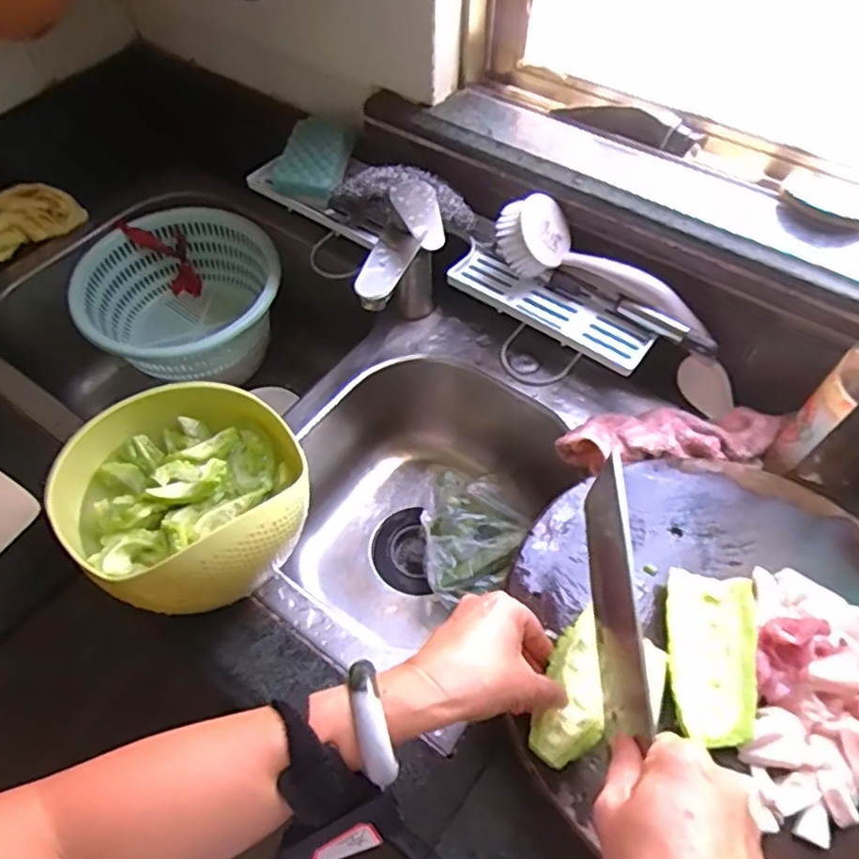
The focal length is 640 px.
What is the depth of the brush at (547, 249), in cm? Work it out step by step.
Edges: (510, 202), (709, 353)
Actual size parallel to the image plane ≈ 24.0 cm
Size in pixels = √((709 − 510)² + (353 − 202)²) = 250 px
Depth = focal length × actual size / size in pixels = 640 × 24.0 / 250 = 61.4 cm
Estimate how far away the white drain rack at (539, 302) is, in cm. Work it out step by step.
Edges: (459, 259), (644, 356)
Actual size parallel to the image plane ≈ 20.9 cm
Size in pixels = √((644 − 459)² + (356 − 259)²) = 209 px
Depth = focal length × actual size / size in pixels = 640 × 20.9 / 209 = 64.0 cm
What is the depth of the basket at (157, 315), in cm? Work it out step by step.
Edges: (67, 289), (279, 289)
Actual size parallel to the image plane ≈ 28.1 cm
Size in pixels = 279 − 67 = 212 px
Depth = focal length × actual size / size in pixels = 640 × 28.1 / 212 = 84.8 cm
